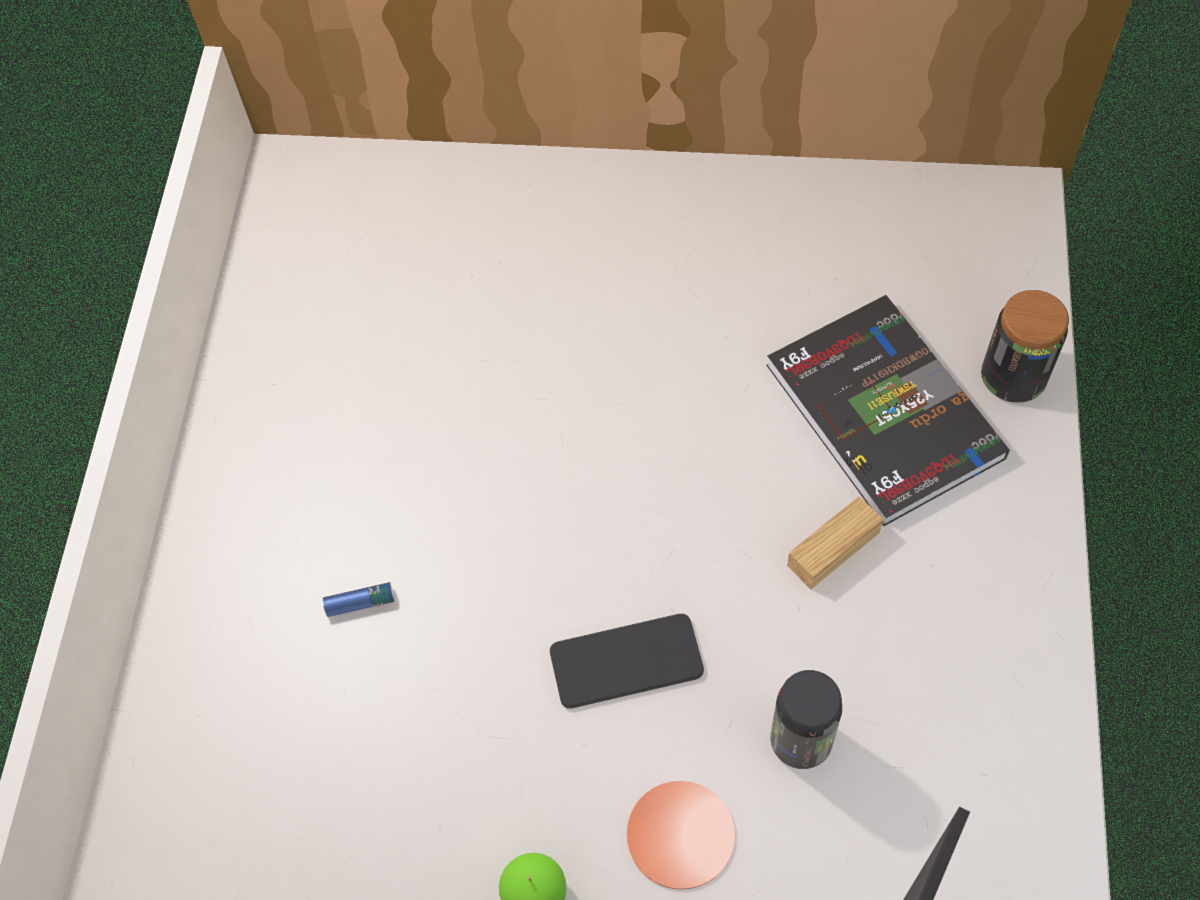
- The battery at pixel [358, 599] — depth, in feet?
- About 5.1 feet.
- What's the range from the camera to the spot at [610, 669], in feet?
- About 5.0 feet.
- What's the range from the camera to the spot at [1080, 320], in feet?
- About 8.9 feet.
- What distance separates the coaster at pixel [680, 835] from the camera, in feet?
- About 4.7 feet.
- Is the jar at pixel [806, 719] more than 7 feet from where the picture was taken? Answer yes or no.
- No.
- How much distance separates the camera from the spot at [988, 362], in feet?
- About 5.3 feet.
